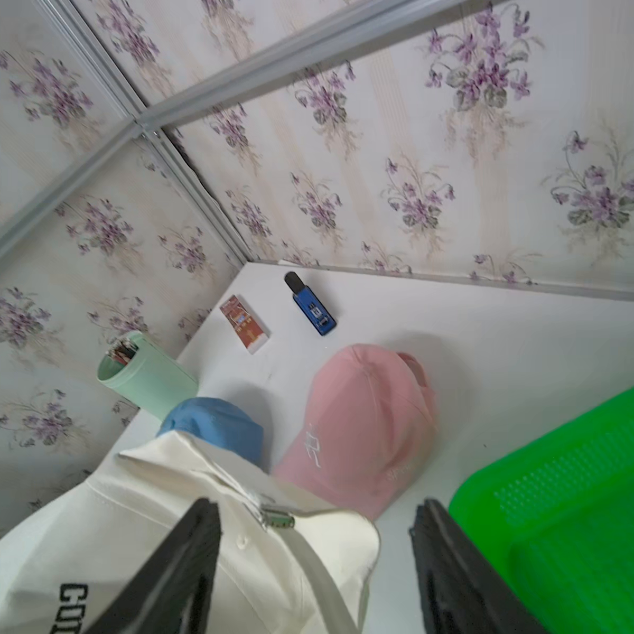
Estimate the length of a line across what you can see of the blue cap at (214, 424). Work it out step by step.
Real size: about 14.8 cm
Edges: (171, 411), (262, 439)
Size in pixels = sqrt((262 - 171)^2 + (439 - 411)^2) = 95 px
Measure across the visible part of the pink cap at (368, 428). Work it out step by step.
Real size: about 15.8 cm
Edges: (308, 402), (428, 454)
Size in pixels = sqrt((428 - 308)^2 + (454 - 402)^2) = 131 px
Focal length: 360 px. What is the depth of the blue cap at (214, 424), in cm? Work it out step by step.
Depth = focal length * real size / size in pixels = 360 * 14.8 / 95 = 56.1 cm
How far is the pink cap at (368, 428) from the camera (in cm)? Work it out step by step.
Depth = focal length * real size / size in pixels = 360 * 15.8 / 131 = 43.4 cm
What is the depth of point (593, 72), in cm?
35.0
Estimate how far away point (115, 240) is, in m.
0.768
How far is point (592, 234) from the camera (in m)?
0.460
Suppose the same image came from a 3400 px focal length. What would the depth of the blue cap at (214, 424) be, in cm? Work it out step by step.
Depth = focal length * real size / size in pixels = 3400 * 14.8 / 95 = 529.7 cm
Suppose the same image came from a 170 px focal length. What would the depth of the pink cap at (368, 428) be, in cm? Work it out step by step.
Depth = focal length * real size / size in pixels = 170 * 15.8 / 131 = 20.5 cm
